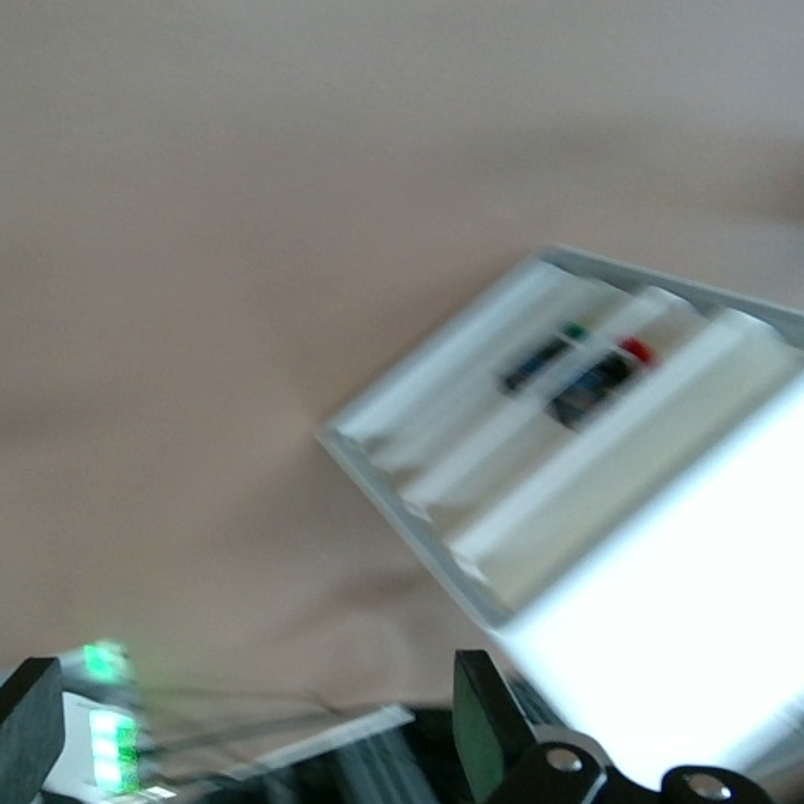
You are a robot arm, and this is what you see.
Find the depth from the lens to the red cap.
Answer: 48.3 centimeters
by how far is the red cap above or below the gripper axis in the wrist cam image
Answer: 8.6 centimeters up
